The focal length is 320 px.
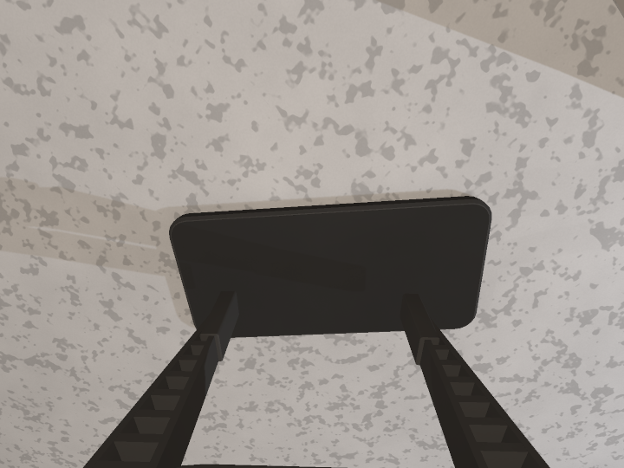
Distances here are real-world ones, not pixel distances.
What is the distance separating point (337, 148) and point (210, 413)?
200 millimetres

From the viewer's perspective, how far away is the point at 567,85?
0.13 meters

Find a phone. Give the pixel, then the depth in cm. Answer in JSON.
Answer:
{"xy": [335, 264], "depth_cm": 16.3}

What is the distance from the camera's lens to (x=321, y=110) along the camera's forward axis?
14.1cm

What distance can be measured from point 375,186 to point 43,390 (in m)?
0.26

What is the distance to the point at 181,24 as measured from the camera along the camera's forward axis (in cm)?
12.9

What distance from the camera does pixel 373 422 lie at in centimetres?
22.2

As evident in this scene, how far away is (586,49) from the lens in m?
0.13

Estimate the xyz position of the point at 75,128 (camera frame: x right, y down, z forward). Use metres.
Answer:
(-0.109, -0.049, 0.147)

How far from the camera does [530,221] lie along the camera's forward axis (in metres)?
0.16

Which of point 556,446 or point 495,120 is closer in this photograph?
point 495,120

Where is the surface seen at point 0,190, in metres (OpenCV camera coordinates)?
(-0.157, -0.022, 0.160)

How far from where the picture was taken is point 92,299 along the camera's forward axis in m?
0.19

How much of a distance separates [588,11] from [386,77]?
0.08 metres

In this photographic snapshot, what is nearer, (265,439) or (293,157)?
(293,157)

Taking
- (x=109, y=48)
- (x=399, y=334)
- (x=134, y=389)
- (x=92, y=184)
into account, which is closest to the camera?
(x=109, y=48)

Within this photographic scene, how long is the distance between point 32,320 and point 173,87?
0.17 meters

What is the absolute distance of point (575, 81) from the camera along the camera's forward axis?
13.3cm
